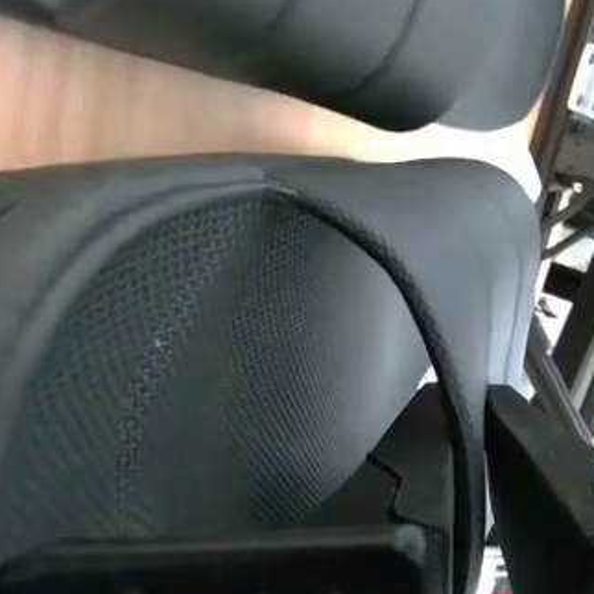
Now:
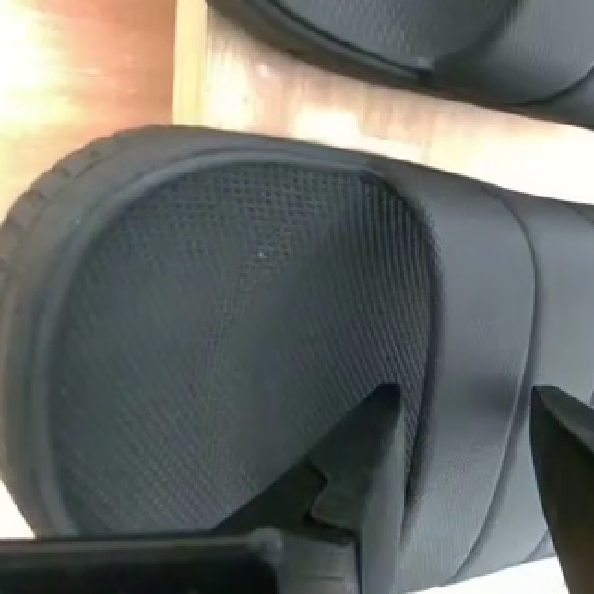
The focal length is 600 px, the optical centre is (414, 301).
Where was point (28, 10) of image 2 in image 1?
out of view
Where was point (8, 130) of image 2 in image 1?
out of view
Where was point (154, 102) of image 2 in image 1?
out of view
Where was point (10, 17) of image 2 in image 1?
out of view
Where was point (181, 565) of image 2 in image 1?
on the gripper
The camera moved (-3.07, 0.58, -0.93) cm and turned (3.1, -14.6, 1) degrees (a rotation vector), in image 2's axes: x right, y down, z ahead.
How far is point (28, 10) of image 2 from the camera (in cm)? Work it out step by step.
In image 1: out of view, so can't triangulate
Depth ~ 11.9 cm
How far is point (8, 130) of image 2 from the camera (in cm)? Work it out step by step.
In image 1: out of view, so can't triangulate
Depth ~ 12.2 cm
